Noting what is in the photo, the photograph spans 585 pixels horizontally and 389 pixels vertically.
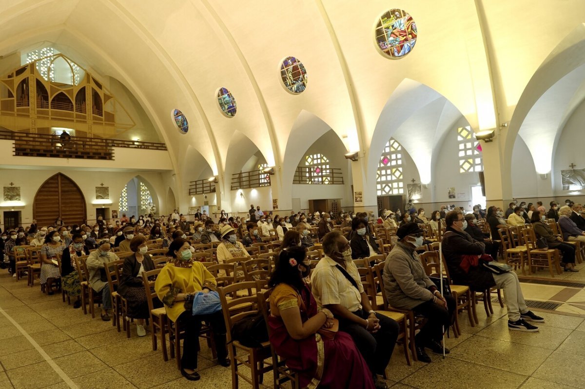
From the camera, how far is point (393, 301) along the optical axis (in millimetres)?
3691

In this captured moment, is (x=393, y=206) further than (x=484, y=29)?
Yes

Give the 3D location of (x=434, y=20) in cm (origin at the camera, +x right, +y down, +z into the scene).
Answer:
(446, -547, 1238)

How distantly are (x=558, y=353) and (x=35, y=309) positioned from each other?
22.9ft

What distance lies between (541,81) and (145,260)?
12869mm

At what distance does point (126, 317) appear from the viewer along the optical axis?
4.71 m

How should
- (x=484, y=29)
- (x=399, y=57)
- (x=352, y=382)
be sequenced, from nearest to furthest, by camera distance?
(x=352, y=382) < (x=484, y=29) < (x=399, y=57)

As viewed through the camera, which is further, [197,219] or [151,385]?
[197,219]

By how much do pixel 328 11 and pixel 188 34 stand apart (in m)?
7.33

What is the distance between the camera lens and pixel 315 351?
253 centimetres

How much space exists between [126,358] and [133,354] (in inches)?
4.5

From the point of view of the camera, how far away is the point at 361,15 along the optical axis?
45.3 ft

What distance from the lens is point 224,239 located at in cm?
599

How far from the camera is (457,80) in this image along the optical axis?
42.0 ft

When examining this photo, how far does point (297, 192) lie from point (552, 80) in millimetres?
12421

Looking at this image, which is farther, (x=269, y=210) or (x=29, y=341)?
(x=269, y=210)

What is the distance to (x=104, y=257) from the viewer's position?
5.59 m

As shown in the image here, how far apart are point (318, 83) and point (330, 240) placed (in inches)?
558

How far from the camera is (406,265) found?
3.67 m

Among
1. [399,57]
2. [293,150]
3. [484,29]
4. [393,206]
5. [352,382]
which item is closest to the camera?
[352,382]

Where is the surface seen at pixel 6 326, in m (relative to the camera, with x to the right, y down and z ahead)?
(-3.77, 1.74, 5.19)

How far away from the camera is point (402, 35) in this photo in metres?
13.4

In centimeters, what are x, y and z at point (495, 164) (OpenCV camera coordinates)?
(643, -96, 1249)
